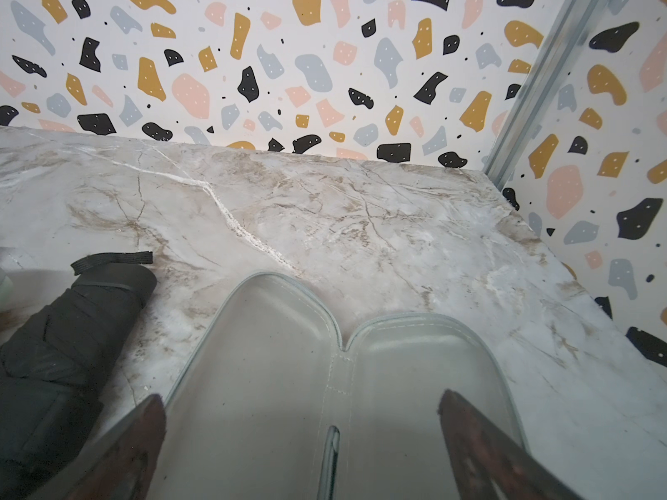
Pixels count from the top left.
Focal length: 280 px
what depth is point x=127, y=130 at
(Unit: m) 0.436 m.
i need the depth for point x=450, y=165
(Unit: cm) 50.0 cm.
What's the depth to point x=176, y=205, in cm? 30.3 cm.
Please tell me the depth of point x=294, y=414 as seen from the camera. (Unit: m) 0.163 m.
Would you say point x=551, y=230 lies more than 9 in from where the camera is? Yes.
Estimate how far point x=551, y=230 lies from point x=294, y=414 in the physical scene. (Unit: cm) 41.0 cm.
